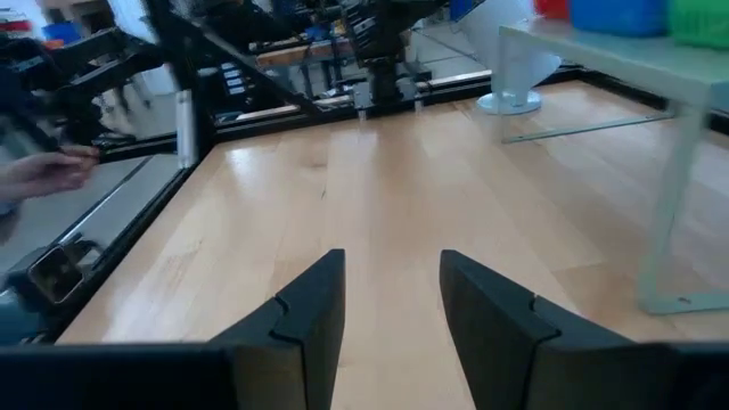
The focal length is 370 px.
Quick one: point (650, 153) or point (142, 199), which is farther out from the camera?
Answer: Point (142, 199).
In this image, which is closer: point (686, 175) or point (288, 141)?
Answer: Point (686, 175).
Please report the distance between the lens and point (350, 104). Roughly is fine.
Answer: 73 cm.
